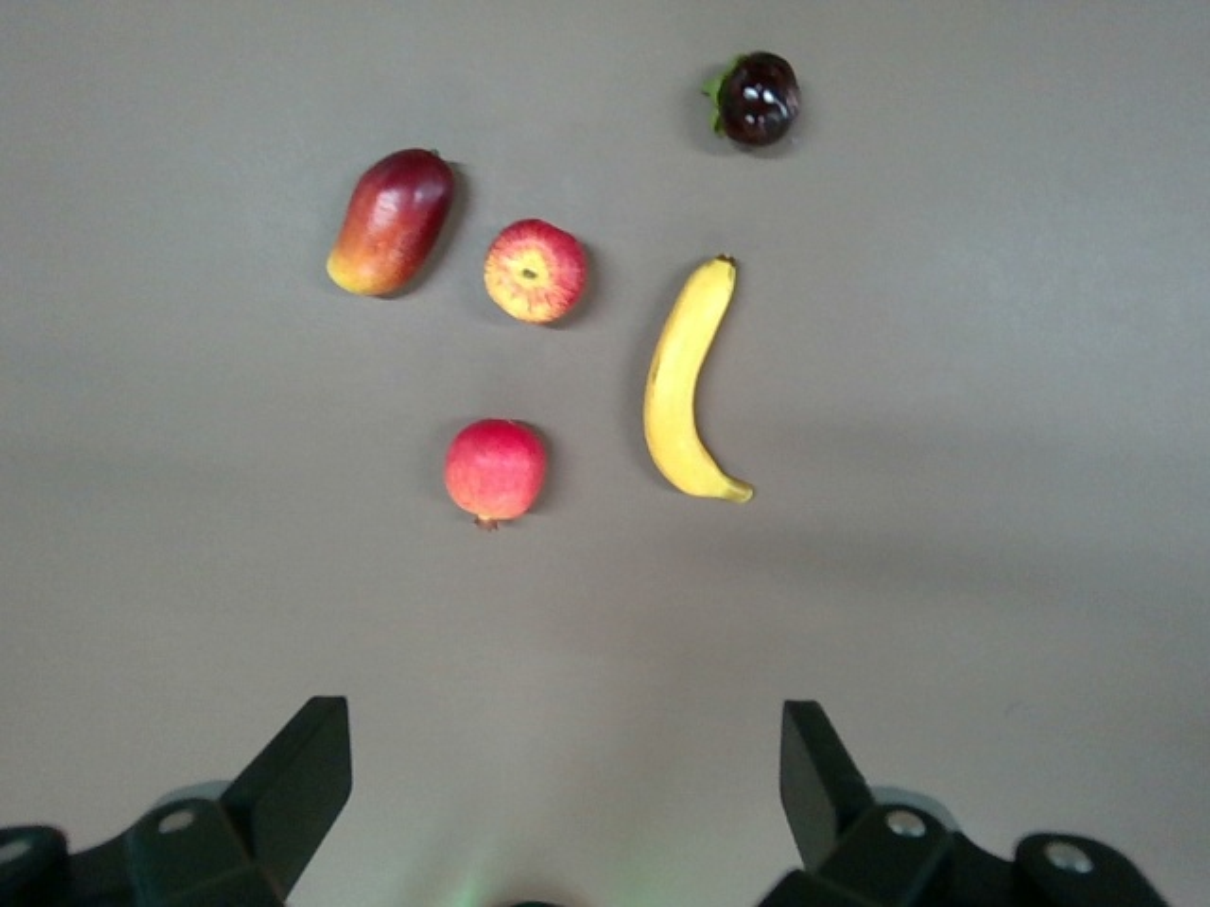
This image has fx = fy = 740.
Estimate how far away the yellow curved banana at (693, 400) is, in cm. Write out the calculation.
Actual size ≈ 16.5 cm
Endpoints: (684, 283), (702, 496)
Size in pixels = sqrt((702 - 684)^2 + (496 - 283)^2) = 214 px
Distance from the camera = focal length * actual size / size in pixels = 740 * 16.5 / 214 = 57.1 cm
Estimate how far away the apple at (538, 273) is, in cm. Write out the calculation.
Actual size ≈ 7.1 cm
Endpoints: (491, 249), (580, 294)
Size in pixels = sqrt((580 - 491)^2 + (294 - 249)^2) = 100 px
Distance from the camera = focal length * actual size / size in pixels = 740 * 7.1 / 100 = 52.5 cm
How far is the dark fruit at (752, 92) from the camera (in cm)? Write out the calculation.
Actual size ≈ 6.1 cm
Endpoints: (741, 55), (768, 144)
Size in pixels = sqrt((768 - 741)^2 + (144 - 55)^2) = 93 px
Distance from the camera = focal length * actual size / size in pixels = 740 * 6.1 / 93 = 48.5 cm
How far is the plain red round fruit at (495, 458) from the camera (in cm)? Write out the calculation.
Actual size ≈ 8.1 cm
Endpoints: (495, 420), (495, 526)
Size in pixels = 526 - 420 = 106 px
Distance from the camera = focal length * actual size / size in pixels = 740 * 8.1 / 106 = 56.5 cm
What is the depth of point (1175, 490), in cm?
58.1
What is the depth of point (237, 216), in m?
0.584
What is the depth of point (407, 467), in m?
0.617
